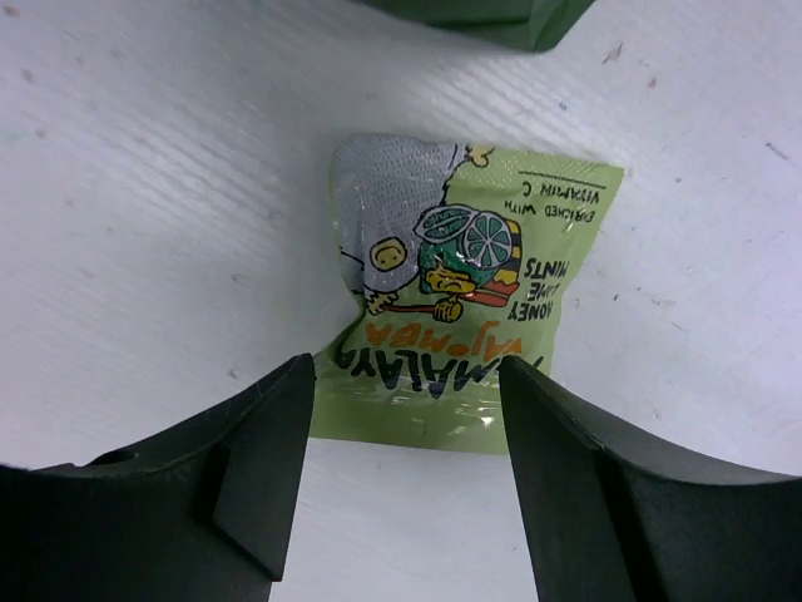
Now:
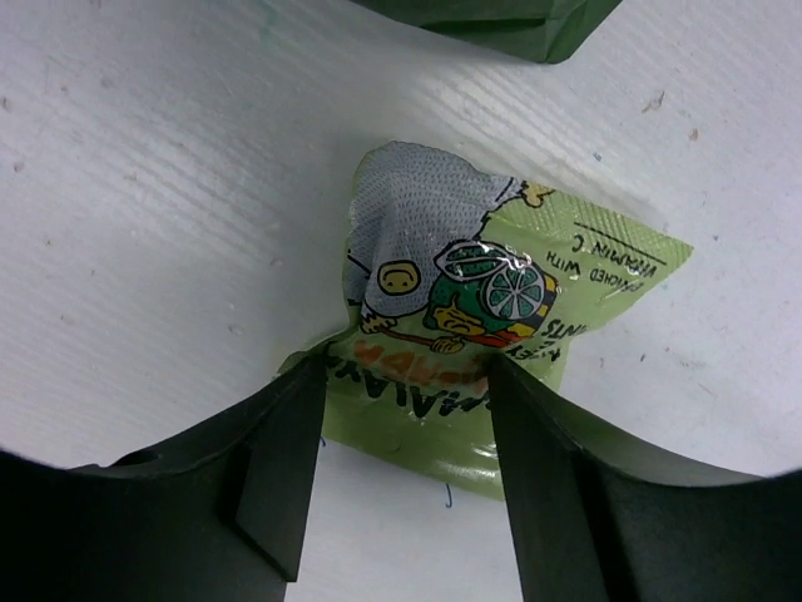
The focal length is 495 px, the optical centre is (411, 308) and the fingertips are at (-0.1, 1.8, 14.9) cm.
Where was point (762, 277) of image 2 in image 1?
[724, 216]
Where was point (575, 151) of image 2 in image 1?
[542, 101]
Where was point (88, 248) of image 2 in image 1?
[103, 209]
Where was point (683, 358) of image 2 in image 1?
[654, 297]
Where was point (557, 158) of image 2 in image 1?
[525, 109]
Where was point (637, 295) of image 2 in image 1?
[595, 226]
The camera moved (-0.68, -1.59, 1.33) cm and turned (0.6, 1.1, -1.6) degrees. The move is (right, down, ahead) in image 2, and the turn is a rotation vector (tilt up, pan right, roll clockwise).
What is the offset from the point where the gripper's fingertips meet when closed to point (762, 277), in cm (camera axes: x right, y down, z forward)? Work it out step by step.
Same point in image 1: (724, 216)
Lens distortion: small
Without the rotation = (724, 216) rotated by (-0.6, -1.1, 1.6) degrees = (713, 231)
Parallax in x = 713 - 762 = -49 px
Pixels from centre = 713 - 411 = 302 px
Depth = (focal length · move right - pixels from centre · move ahead) / parallax = (495 · (-0.68) - 302 · 1.33) / (-49) = (-336.6 - 401.66) / (-49) = -738.26 / (-49) = 15.1 cm
Right of the camera ≈ 10.9 cm
Down from the camera ≈ -1.0 cm
From the fingertips = (right, down, depth) - fingertips = (10.9, -1.0, 15.1) - (-0.1, 1.8, 14.9) = (11.0, -2.8, 0.2) cm
Between the fingers? no
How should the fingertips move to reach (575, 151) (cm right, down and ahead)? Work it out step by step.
Same point in image 1: (542, 101)
Lens distortion: small
Without the rotation = (542, 101) rotated by (-0.6, -1.1, 1.6) degrees = (537, 112)
Parallax in y = 112 - 151 = -39 px
Pixels from centre = 112 - 308 = -196 px
Depth = (focal length · move down - pixels from centre · move ahead) / parallax = (495 · (-1.59) - (-196) · 1.33) / (-39) = (-787.05 - (-260.68)) / (-39) = -526.37 / (-39) = 13.5 cm
Right of the camera = (x - centre x) · depth / focal length = (575 - 411) · 13.5 / 495 = 4.5 cm
Down from the camera = (y - centre y) · depth / focal length = (151 - 308) · 13.5 / 495 = -4.3 cm
From the fingertips = (right, down, depth) - fingertips = (4.5, -4.3, 13.5) - (-0.1, 1.8, 14.9) = (4.6, -6.1, -1.4) cm
Between the fingers? no
